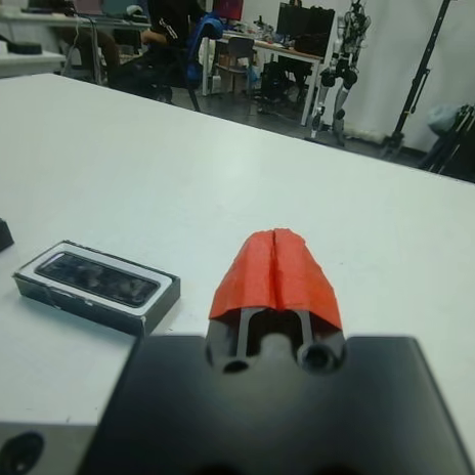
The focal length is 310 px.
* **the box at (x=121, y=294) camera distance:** 21.1 cm
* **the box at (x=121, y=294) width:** 5.1 cm
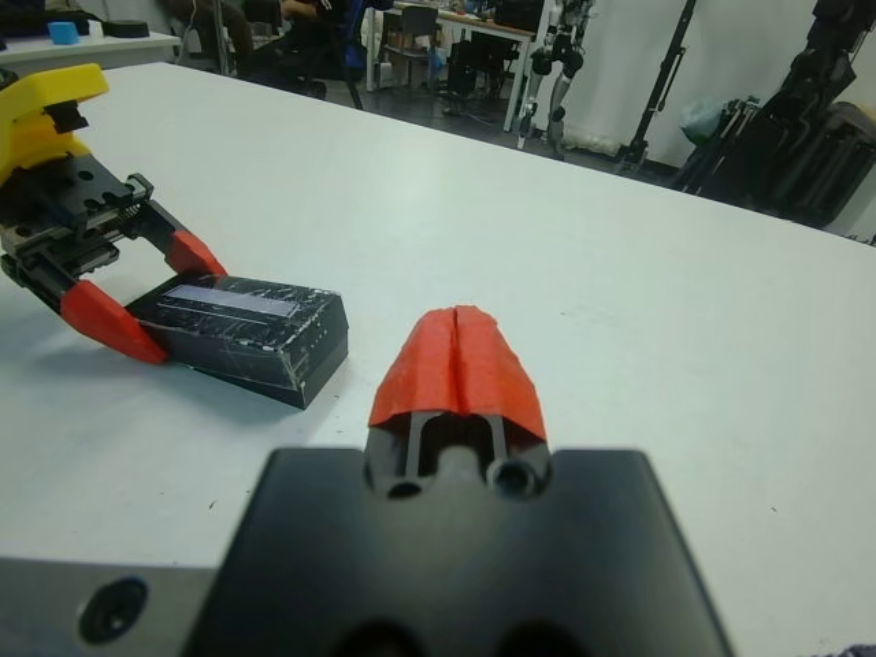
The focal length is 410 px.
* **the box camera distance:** 19.5 cm
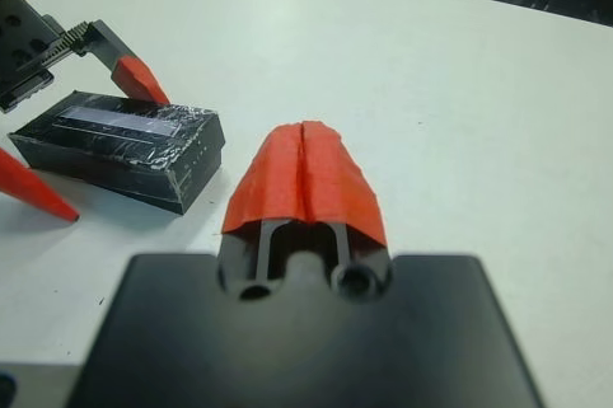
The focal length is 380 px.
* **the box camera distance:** 20.4 cm
